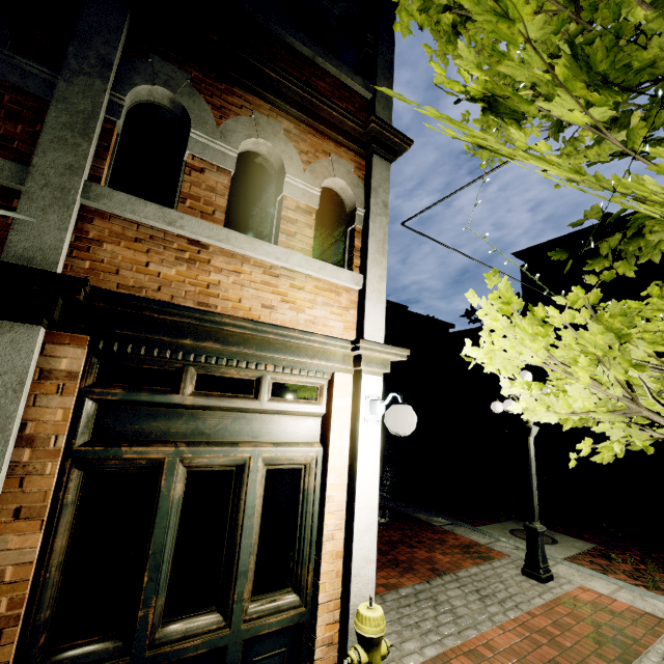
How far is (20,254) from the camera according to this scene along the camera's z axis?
2.21 metres

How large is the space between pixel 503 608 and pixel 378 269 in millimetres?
5279

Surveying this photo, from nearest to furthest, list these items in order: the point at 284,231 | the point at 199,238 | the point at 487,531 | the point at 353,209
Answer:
the point at 199,238 → the point at 284,231 → the point at 353,209 → the point at 487,531

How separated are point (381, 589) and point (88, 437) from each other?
16.2ft

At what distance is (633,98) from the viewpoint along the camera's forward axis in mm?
1411

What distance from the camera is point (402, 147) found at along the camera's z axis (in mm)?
4414

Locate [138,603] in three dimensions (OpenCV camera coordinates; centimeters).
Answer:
(-148, 207, 253)

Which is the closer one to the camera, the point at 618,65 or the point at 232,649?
the point at 618,65

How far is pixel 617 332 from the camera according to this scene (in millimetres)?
2176

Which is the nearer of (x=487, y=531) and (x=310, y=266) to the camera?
(x=310, y=266)

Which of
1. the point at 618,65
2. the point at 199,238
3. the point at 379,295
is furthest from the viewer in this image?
the point at 379,295

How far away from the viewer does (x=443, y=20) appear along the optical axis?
8.12 ft

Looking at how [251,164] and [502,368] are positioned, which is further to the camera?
[251,164]

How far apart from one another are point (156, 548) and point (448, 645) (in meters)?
3.74

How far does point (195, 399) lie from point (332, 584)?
7.35 ft

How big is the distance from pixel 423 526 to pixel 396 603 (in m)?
3.87

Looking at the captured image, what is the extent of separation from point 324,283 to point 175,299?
5.09ft

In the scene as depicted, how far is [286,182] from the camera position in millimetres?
3637

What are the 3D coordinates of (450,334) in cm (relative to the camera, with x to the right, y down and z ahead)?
(1015, 22, 2836)

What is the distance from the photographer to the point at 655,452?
1711cm

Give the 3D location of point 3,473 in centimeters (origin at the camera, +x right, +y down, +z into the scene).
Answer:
(-205, 88, 207)

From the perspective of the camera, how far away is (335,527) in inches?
132

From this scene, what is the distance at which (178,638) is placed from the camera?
264 cm
